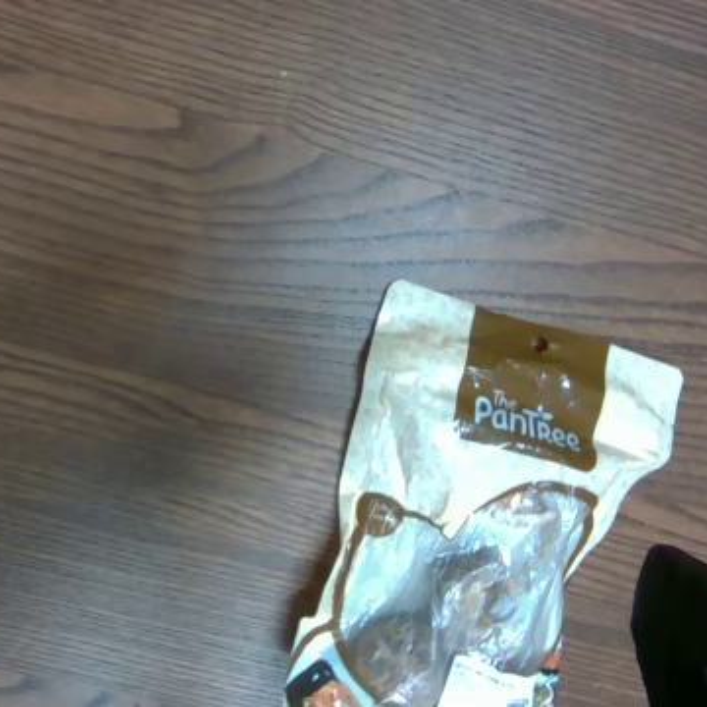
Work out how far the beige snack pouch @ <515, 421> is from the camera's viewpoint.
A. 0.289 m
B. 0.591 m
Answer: A
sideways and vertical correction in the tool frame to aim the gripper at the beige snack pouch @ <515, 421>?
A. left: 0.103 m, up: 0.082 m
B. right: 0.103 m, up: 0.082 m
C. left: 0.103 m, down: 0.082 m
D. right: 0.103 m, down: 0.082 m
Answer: D
